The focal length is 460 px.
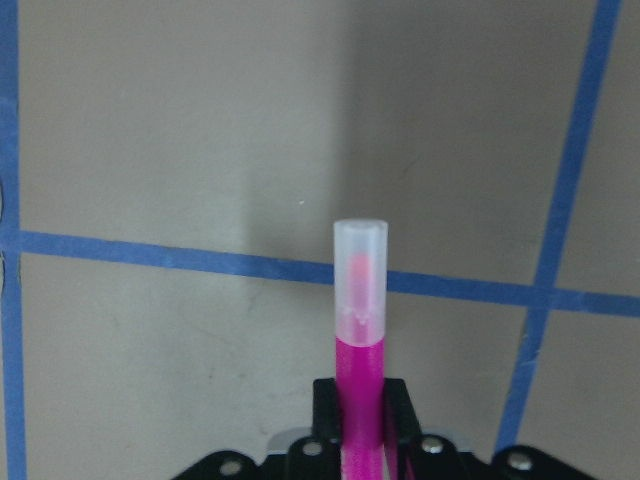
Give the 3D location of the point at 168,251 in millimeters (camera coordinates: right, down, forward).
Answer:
(-70, 4, 211)

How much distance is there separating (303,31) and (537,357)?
0.18 meters

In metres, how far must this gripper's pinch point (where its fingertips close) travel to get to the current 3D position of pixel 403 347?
0.07

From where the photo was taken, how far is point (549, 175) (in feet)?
0.66

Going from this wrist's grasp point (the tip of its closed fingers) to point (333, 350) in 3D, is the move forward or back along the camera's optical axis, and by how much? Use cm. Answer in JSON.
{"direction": "forward", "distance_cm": 6.1}

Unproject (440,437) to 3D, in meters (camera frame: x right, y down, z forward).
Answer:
(0.029, 0.049, 0.115)

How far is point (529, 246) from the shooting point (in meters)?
0.21

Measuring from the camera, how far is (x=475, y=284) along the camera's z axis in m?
0.21

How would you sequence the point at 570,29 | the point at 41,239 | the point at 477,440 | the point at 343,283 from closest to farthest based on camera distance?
1. the point at 343,283
2. the point at 570,29
3. the point at 41,239
4. the point at 477,440

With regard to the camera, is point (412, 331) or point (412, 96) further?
point (412, 331)

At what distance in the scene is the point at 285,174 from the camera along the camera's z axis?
0.665 ft

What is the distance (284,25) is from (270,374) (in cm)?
15.7

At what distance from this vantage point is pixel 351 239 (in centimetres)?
13.9

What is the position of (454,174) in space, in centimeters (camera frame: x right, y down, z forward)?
(5.7, -2.9, 20.2)

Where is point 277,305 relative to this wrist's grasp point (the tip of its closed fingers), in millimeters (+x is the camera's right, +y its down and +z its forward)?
(-33, -28, 56)

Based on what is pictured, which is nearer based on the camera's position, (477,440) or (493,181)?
(493,181)

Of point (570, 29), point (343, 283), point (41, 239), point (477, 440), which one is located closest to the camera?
point (343, 283)

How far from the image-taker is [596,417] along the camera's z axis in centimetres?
22.8

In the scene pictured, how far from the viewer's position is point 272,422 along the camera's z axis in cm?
22.9

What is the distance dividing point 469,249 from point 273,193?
3.60 inches

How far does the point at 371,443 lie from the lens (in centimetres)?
12.6

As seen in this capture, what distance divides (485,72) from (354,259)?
10.9 centimetres

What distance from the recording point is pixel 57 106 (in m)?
0.20

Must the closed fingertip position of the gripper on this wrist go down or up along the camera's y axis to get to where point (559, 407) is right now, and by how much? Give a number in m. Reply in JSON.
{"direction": "down", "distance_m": 0.024}

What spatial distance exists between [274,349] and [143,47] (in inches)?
5.69

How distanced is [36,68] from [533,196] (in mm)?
220
